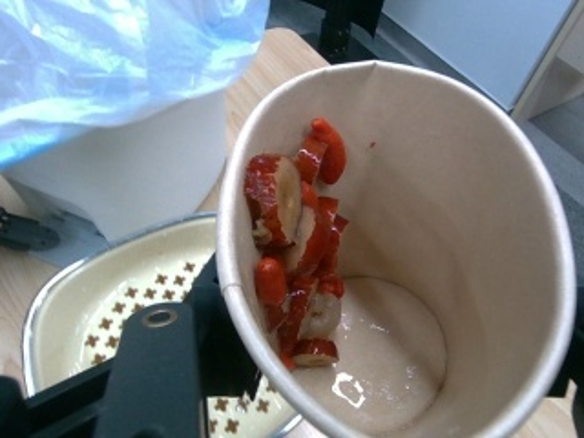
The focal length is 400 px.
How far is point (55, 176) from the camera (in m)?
0.289
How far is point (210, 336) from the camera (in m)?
0.075
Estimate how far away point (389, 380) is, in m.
0.130
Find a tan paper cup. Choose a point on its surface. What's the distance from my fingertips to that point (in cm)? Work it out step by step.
Where the fingertips would meet: pixel (369, 242), depth ≈ 11.2 cm
Tan paper cup: pixel (453, 333), depth ≈ 13.6 cm
Forward = object depth - fingertip depth = 13.6 - 11.2 = 2.4 cm
Right of the fingertips ≈ 3.1 cm
Down from the fingertips ≈ 3.3 cm
Straight-line distance = √(forward² + right² + down²) = √(2.4² + 3.1² + 3.3²) = 5.1 cm
